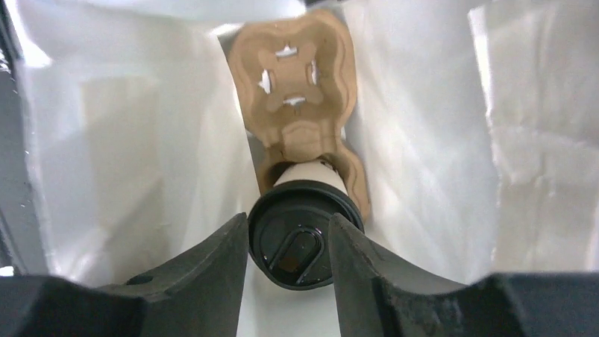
**How far ahead of the fingertips is the black lid near [292, 213], measured along the gripper's pointing direction?
[A] 4 cm
[B] 3 cm**
B

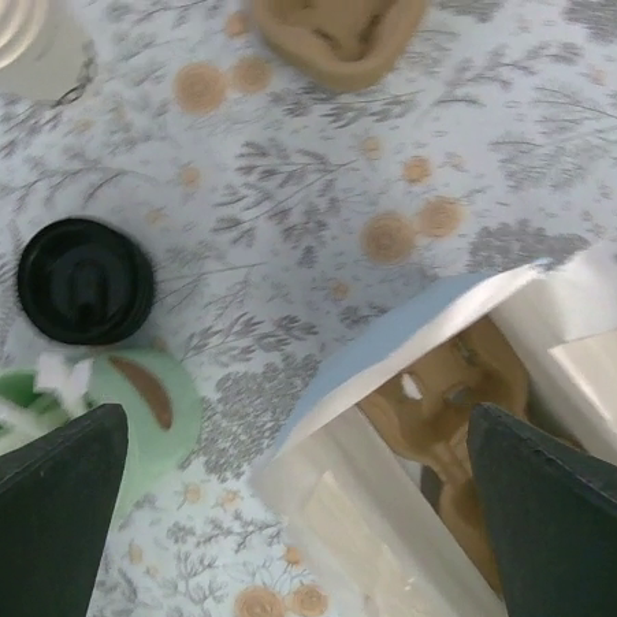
**How far ahead of the fingertips is the black lid near [82, 272], measured along the gripper's pointing direction?
[A] 22 cm
[B] 13 cm**
A

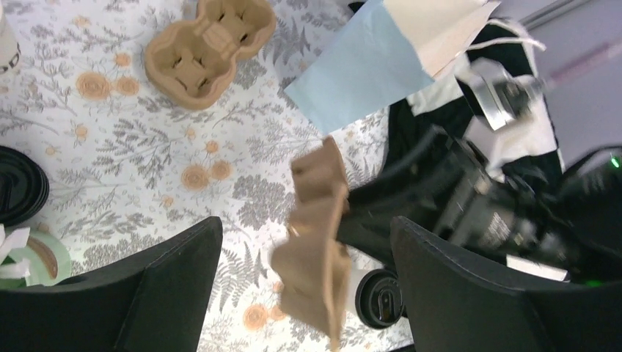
**How far ahead of the fingertips is the bag near [394, 50], measured along the gripper's pointing direction?
[A] 12 cm
[B] 26 cm**
B

